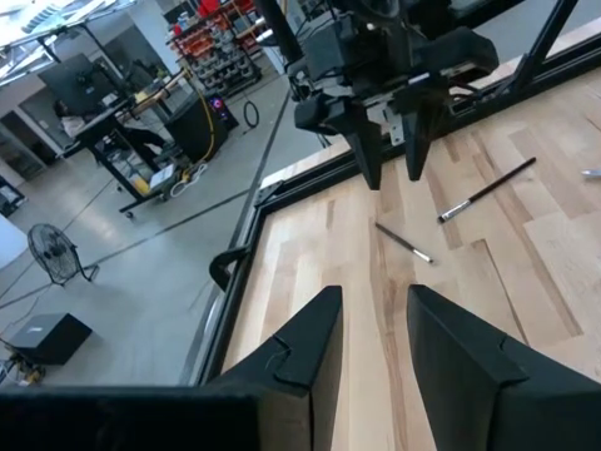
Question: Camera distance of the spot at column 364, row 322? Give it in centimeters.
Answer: 46.0 cm.

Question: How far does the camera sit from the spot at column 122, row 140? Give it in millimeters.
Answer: 4820 mm.

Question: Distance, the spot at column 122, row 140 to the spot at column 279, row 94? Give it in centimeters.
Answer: 201.0 cm.

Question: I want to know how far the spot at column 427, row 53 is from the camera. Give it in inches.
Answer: 11.9 in.

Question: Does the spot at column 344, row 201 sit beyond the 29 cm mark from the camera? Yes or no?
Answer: Yes.

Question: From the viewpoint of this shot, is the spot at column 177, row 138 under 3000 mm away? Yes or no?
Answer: No.

